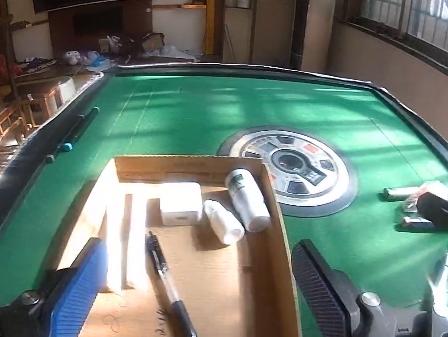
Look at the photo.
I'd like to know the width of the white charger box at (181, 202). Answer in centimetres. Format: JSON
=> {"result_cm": 4.9}
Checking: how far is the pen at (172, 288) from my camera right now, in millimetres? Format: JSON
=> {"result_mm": 239}
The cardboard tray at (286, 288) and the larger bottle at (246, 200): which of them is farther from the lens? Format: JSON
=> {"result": "larger bottle"}
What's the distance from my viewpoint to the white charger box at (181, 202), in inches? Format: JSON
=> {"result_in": 12.1}
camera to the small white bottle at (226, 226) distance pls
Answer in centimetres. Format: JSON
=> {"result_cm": 27.8}
